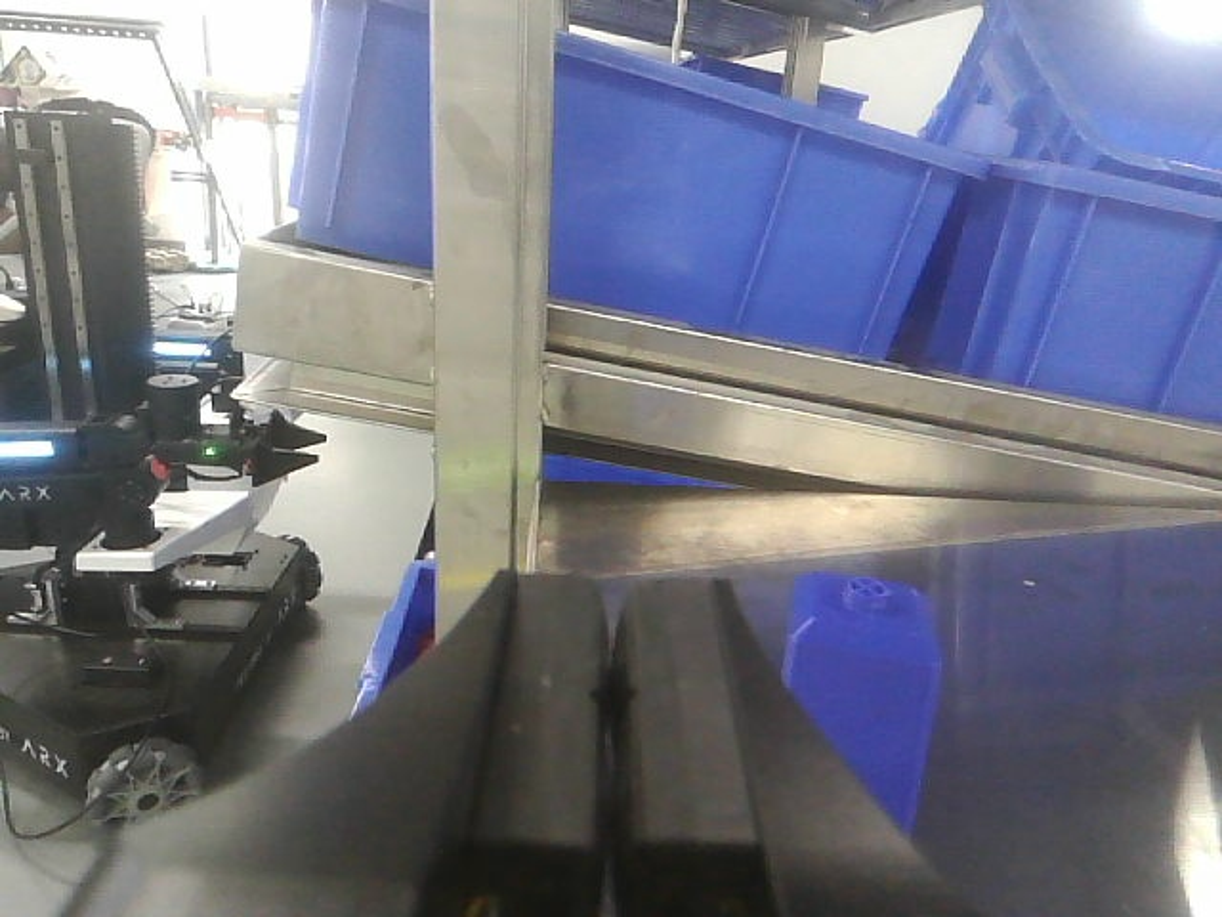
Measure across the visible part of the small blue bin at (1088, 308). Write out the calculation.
Real size ≈ 14.1 cm
Edge pixels: (1072, 393), (1115, 178)
Size in the image = √((1115 - 1072)² + (393 - 178)²) = 219 px
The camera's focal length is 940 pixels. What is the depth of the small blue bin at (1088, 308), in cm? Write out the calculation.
Depth = focal length × real size / size in the image = 940 × 14.1 / 219 = 60.5 cm
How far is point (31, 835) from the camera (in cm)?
119.1
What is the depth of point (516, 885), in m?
0.070
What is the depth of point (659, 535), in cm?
50.4
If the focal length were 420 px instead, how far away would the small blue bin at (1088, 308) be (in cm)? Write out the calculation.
Depth = focal length × real size / size in the image = 420 × 14.1 / 219 = 27.0 cm
